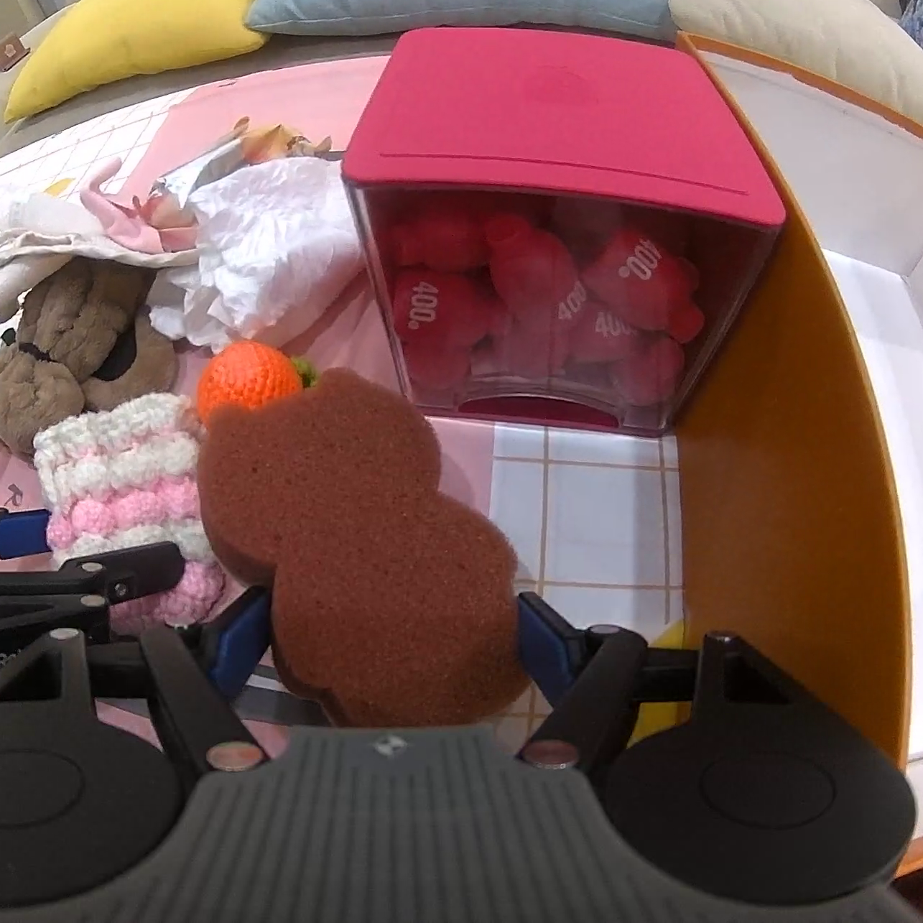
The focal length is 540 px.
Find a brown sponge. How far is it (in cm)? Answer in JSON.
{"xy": [359, 522], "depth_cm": 13.1}
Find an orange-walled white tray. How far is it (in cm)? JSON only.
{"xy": [834, 419], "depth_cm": 8.8}
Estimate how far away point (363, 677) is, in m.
0.11
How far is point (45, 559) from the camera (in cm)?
21.6
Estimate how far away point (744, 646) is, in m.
0.08
